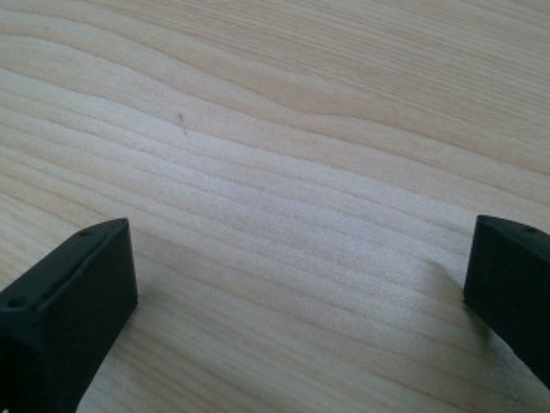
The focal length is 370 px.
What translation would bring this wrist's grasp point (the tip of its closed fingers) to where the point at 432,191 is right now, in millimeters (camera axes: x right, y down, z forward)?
(42, -11, 3)

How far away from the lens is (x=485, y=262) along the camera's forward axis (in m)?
0.08

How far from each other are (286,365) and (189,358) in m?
0.02

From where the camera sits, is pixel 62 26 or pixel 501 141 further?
pixel 62 26

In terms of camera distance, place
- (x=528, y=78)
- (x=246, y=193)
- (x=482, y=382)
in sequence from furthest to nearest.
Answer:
(x=528, y=78) → (x=246, y=193) → (x=482, y=382)

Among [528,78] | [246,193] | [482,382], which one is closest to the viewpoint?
[482,382]

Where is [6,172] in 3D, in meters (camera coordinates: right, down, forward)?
(-0.086, -0.011, 0.117)

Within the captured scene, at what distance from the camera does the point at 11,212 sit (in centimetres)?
11.1

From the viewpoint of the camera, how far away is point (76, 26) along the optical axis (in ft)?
0.49

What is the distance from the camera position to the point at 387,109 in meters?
0.13

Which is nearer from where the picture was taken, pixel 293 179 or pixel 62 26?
pixel 293 179

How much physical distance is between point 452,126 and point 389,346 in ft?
0.25

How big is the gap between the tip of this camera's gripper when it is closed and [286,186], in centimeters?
1.3

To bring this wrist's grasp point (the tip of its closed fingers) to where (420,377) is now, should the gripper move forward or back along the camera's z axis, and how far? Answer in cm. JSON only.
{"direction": "back", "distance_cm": 2.0}

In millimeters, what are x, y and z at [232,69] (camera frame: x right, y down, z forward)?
(-16, -51, 138)

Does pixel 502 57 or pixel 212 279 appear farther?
pixel 502 57

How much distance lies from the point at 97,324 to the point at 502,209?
0.371 ft

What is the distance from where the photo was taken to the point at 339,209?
4.43 inches

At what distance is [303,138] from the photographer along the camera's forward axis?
12.4cm

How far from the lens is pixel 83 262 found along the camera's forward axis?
0.07 m

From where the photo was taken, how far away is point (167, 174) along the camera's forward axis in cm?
11.7

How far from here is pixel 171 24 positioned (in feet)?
0.49

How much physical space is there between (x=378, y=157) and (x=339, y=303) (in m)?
0.05

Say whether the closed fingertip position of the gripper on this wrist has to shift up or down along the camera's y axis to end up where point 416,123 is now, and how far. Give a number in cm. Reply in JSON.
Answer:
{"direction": "up", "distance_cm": 3.5}

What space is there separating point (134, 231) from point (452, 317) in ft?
0.30

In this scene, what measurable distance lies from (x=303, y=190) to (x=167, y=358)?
0.198 ft

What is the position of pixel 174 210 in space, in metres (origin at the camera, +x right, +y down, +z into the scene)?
(-0.030, 0.001, 0.112)
